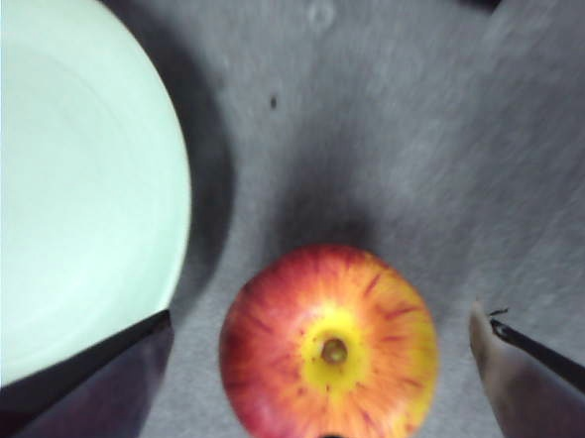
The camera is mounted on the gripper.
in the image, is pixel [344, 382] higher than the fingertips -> no
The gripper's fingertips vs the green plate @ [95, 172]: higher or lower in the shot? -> lower
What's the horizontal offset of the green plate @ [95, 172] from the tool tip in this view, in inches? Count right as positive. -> -3.9
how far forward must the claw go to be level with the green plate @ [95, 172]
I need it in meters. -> 0.074
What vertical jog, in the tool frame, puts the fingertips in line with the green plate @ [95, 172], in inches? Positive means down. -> -1.1
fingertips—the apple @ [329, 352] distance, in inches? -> 0.3
